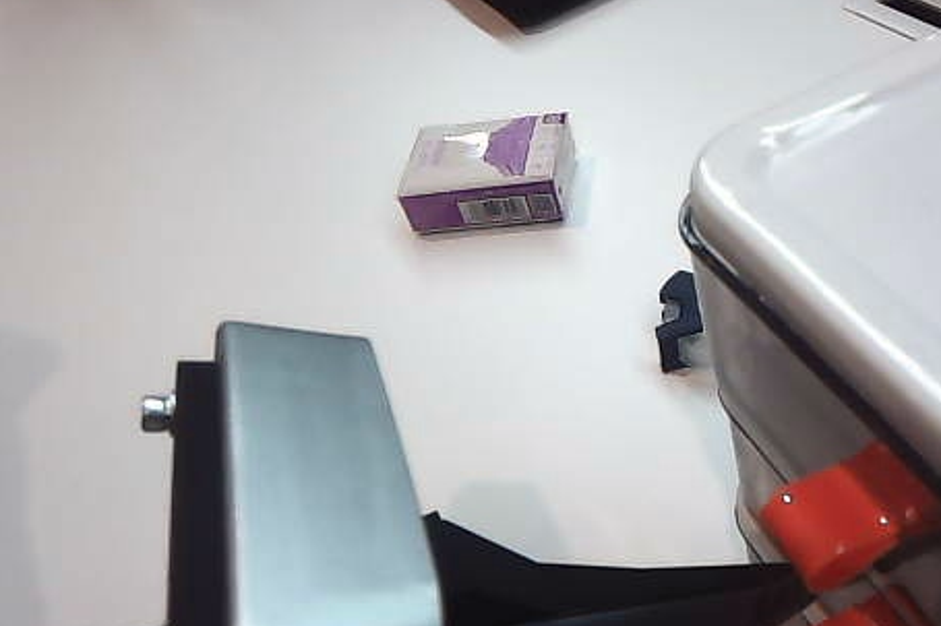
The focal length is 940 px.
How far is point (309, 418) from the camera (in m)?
0.119
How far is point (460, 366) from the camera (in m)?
0.387
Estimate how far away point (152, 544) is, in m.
0.355
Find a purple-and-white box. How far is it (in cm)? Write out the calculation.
Pixel: (487, 174)
Edge pixels: (402, 181), (573, 165)
Size in pixels = √((573 − 402)² + (181 − 165)²) = 172 px
Physical size ≈ 8.0 cm
Distance from the camera = focal length × physical size / size in pixels = 940 × 8.0 / 172 = 43.7 cm
